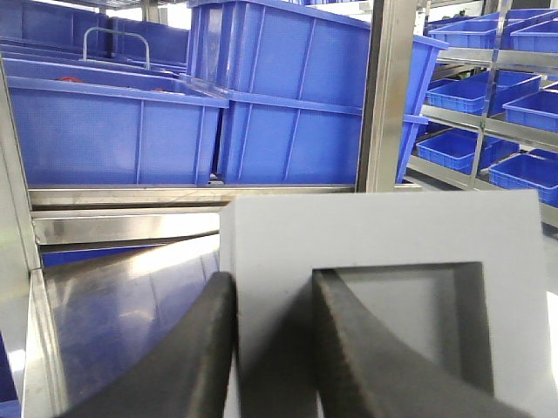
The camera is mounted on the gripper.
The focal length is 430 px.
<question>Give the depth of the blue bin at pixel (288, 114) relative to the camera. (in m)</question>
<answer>0.804 metres.</answer>
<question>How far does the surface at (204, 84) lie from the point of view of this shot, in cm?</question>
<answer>86.6 centimetres.</answer>
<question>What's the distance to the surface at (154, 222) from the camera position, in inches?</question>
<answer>26.7 inches.</answer>
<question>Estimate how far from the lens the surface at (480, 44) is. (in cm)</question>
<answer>269.5 centimetres.</answer>
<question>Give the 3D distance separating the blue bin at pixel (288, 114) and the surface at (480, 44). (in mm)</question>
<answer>2405 millimetres.</answer>
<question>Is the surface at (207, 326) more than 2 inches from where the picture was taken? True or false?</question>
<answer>True.</answer>
